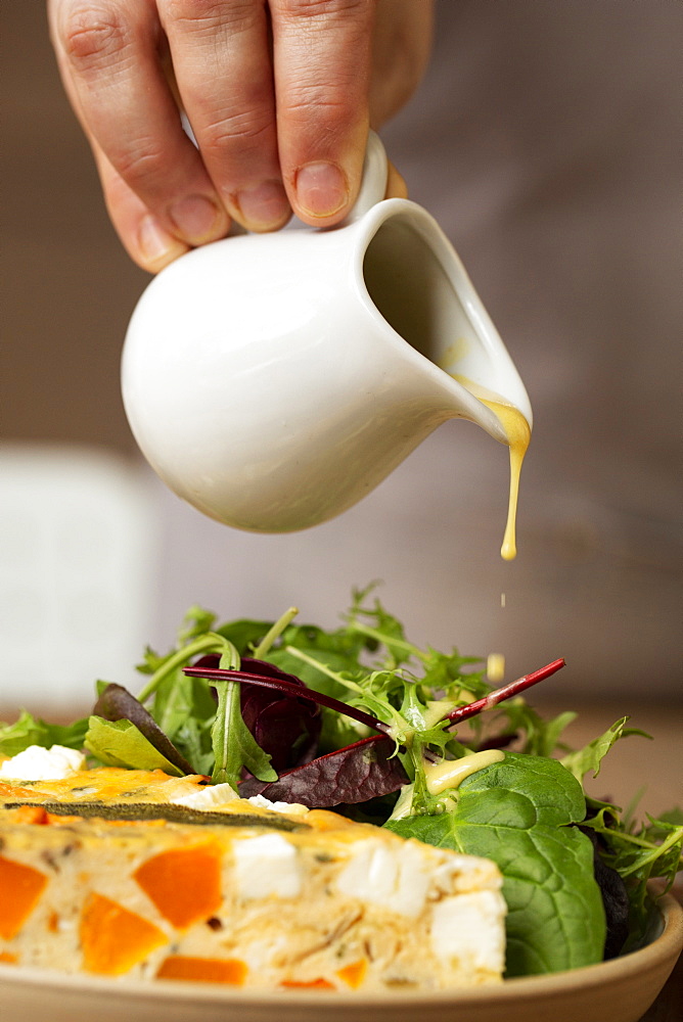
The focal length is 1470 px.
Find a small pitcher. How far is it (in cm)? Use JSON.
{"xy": [309, 363], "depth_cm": 28.6}
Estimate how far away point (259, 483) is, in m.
0.302
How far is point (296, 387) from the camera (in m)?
0.288
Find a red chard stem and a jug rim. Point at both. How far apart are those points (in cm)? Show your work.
Red chard stem: at (504, 692), depth ≈ 30.0 cm
Jug rim: at (466, 303), depth ≈ 31.2 cm
Difference in the image plane ≈ 8.2 cm
Depth difference = 31.2 - 30.0 = 1.2 cm
Distance = √(difference in the image plane² + depth difference²) = √(8.2² + 1.2²) = 8.3 cm
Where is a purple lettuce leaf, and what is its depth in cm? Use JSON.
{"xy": [337, 776], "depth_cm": 29.2}
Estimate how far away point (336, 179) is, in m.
0.304
